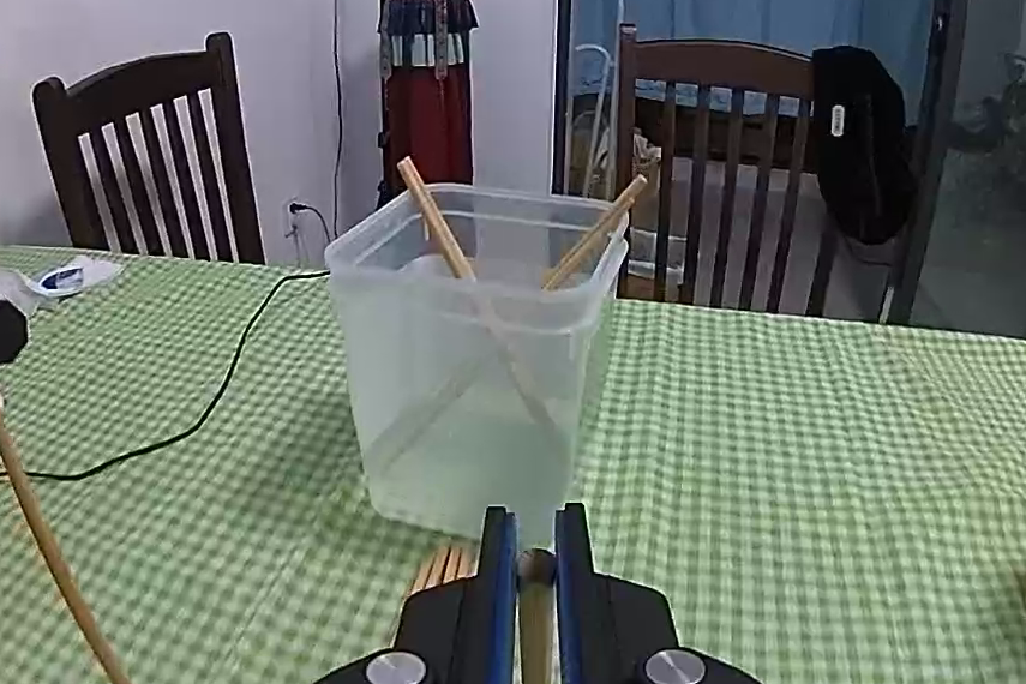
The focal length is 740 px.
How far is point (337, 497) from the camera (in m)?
0.465
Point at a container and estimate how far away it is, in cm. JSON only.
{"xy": [471, 379], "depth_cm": 38.7}
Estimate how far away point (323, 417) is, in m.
0.547
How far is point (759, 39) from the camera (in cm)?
288.3
